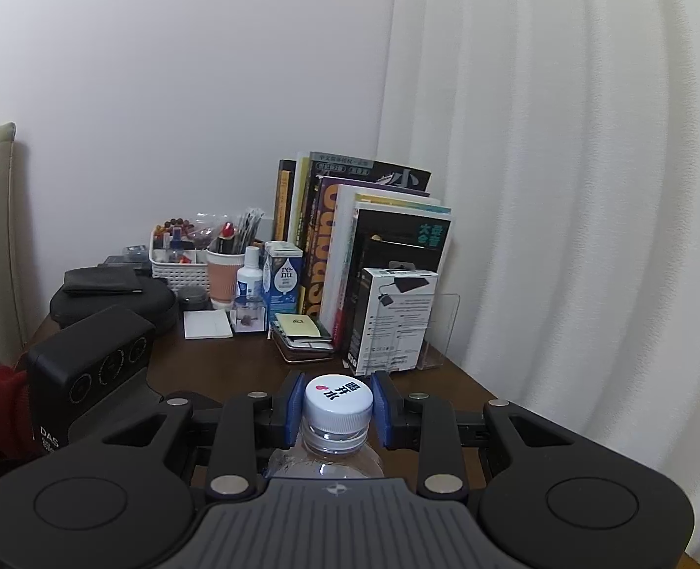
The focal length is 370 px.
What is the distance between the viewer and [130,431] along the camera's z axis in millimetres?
71

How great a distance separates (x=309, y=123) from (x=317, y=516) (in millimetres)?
826

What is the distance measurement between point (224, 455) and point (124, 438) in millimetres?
28

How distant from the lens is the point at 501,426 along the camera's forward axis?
0.079 metres

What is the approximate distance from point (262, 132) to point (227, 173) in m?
0.117

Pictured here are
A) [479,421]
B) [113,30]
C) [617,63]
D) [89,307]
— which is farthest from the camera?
[113,30]

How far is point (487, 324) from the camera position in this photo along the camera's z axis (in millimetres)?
526

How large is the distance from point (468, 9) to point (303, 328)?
2.071ft

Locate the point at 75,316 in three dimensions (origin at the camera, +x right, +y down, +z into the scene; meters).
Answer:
(-0.389, 0.043, 0.414)

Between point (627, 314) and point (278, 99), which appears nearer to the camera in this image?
point (627, 314)

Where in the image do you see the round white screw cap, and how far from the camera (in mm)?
(338, 401), 124 mm

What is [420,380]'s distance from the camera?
51.3 centimetres

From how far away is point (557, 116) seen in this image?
0.404 metres

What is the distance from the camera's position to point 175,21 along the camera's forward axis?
58.8cm

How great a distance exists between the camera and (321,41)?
0.711 metres

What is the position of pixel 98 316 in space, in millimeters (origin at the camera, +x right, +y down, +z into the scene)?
(-146, 18, 177)

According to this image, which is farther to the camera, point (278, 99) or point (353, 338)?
point (278, 99)

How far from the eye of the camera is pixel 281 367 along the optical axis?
49.5cm
